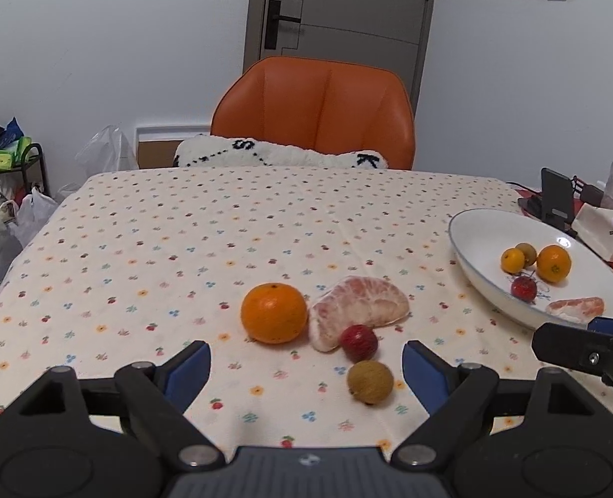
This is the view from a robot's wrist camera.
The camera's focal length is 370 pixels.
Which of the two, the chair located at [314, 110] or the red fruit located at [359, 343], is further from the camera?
chair
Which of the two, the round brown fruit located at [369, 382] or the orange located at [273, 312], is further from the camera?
orange
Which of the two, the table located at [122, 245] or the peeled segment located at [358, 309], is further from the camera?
table
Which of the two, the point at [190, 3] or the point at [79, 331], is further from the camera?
point at [190, 3]
